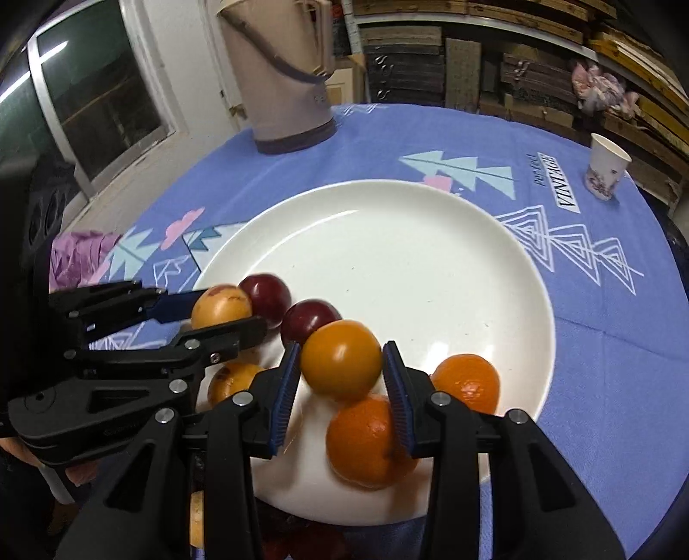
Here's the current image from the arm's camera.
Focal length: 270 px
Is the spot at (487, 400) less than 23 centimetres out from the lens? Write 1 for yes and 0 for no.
1

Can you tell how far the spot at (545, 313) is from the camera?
13 centimetres

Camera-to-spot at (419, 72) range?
92 centimetres

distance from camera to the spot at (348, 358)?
11 centimetres

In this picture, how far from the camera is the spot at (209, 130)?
114 centimetres

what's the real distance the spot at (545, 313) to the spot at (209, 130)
158 centimetres

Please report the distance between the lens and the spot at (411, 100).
106 centimetres

